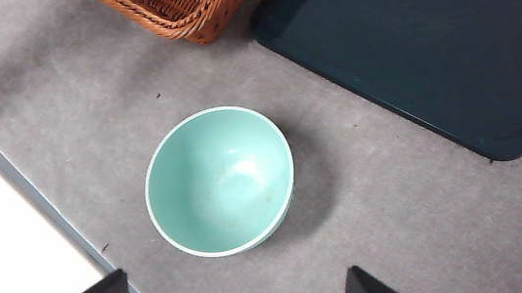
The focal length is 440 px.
In the picture, do the jaws of the gripper sit to the left or to the right of the bowl seen at (220, 172)?

Right

The dark tray seen at (426, 28) stays put; if you carried the bowl seen at (220, 172) there, would you move it right or left across the image?

Right

Picture-wise, does getting the bowl seen at (220, 172) to the dark tray seen at (426, 28) require moving it down or up?

Up

